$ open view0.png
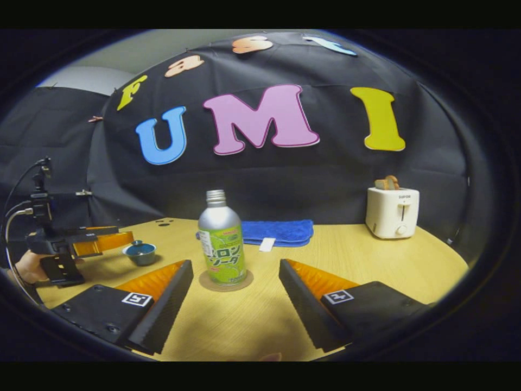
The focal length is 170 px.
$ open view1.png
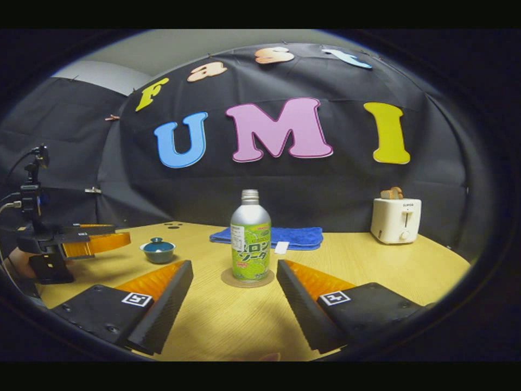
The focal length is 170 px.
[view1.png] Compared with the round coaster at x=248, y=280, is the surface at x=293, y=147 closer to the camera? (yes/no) no
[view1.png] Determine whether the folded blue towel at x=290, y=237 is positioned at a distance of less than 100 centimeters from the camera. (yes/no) yes
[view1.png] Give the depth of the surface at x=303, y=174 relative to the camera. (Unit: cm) 55.0 centimeters
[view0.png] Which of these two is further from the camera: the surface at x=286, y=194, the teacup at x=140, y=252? the surface at x=286, y=194
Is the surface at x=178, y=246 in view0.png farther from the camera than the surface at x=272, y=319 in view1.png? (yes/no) yes
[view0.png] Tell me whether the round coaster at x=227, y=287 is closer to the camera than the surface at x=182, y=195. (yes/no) yes
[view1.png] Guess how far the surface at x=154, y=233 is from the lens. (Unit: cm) 53.3 centimeters
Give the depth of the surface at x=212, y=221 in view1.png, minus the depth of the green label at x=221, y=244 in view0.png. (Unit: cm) 47.0 centimeters
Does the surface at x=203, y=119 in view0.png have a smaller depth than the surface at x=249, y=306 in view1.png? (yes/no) no
